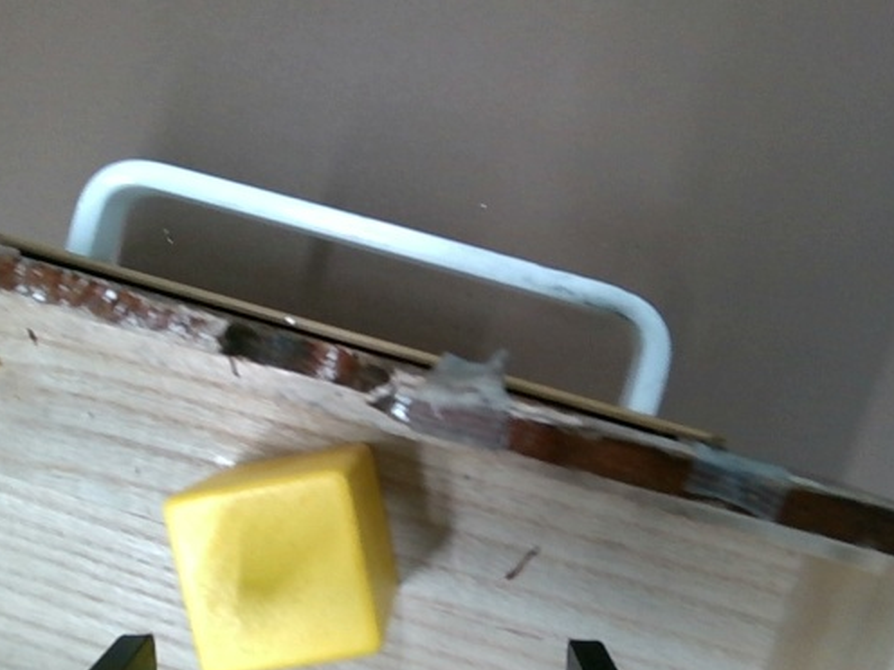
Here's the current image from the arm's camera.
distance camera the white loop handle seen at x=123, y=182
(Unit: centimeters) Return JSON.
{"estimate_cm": 19.1}

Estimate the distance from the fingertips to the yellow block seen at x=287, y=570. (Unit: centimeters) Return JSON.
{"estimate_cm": 3.0}

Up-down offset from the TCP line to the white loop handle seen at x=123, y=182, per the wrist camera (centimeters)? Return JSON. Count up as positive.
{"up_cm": 11.6}

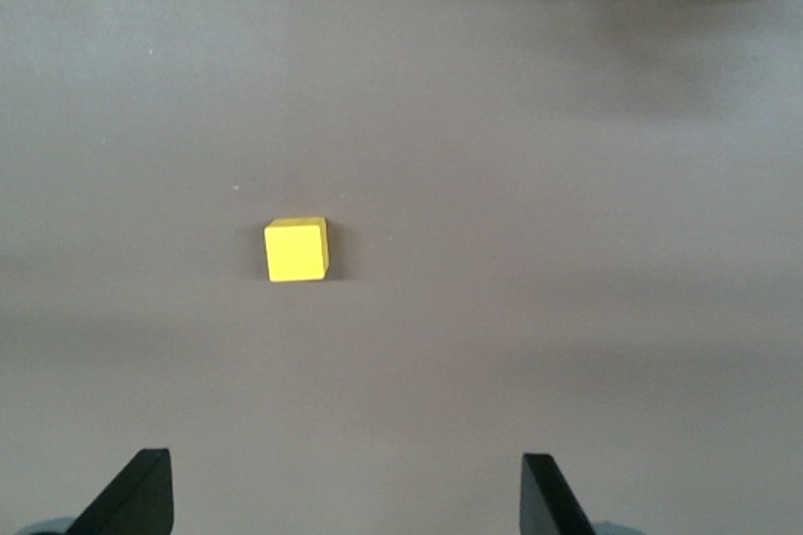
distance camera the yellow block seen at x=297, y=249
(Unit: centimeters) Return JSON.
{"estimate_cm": 52.6}

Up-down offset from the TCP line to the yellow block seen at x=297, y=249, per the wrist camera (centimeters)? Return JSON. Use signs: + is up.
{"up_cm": 1.9}

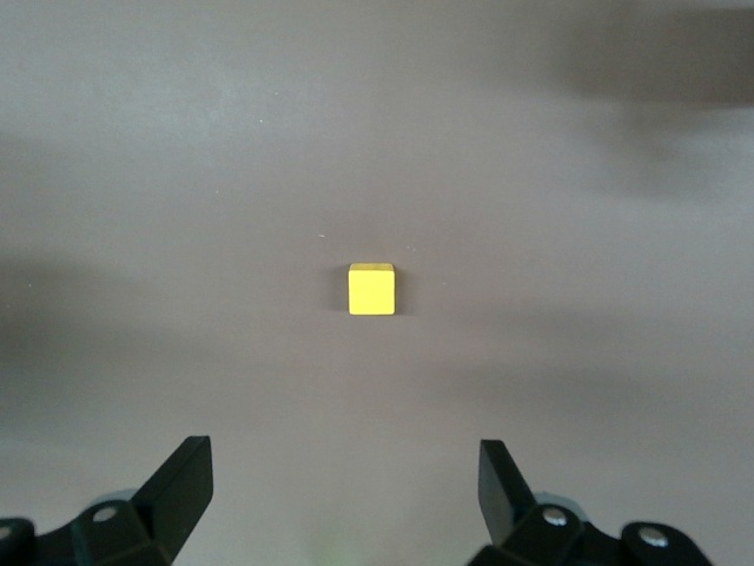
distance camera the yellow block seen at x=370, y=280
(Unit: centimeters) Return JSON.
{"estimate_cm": 49.3}

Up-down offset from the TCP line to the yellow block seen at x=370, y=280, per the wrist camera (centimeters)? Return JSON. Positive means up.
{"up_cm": 2.6}

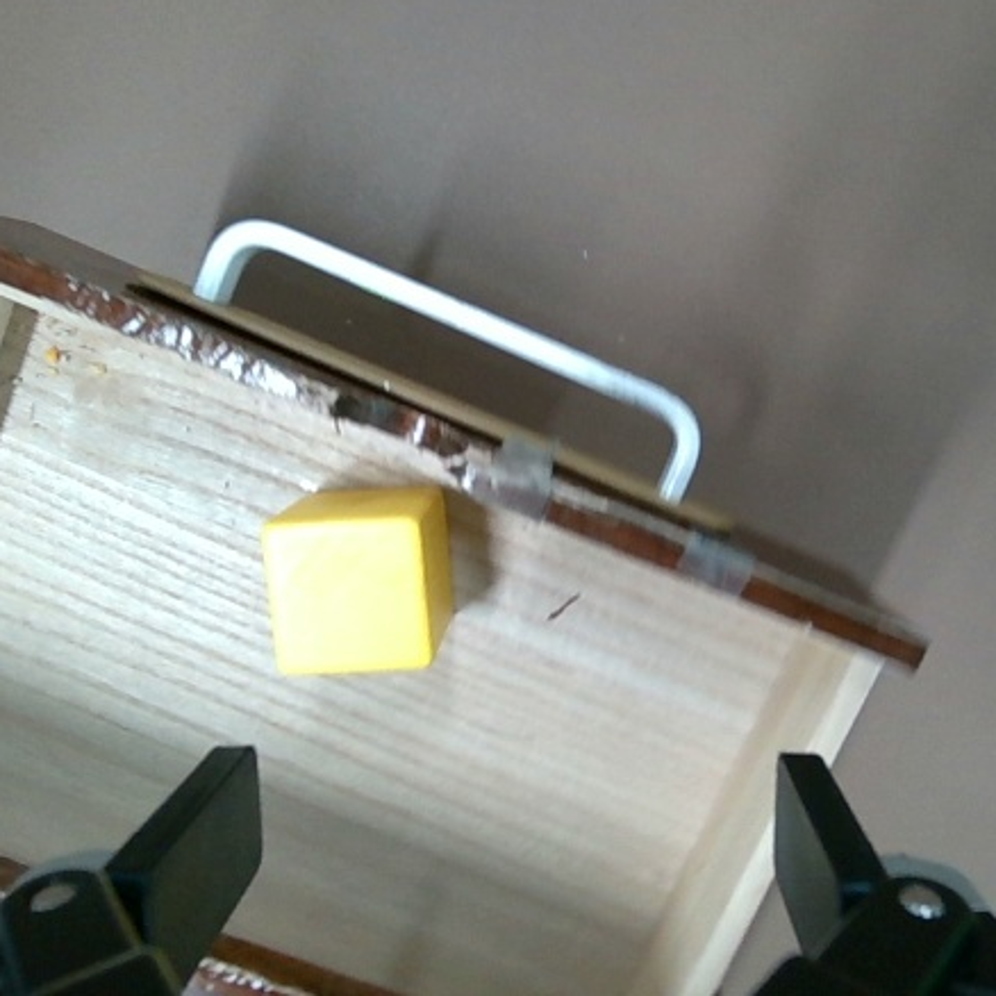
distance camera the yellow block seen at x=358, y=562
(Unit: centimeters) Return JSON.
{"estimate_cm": 26.9}

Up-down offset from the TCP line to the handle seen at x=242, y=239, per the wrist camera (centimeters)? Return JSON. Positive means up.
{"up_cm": 11.3}

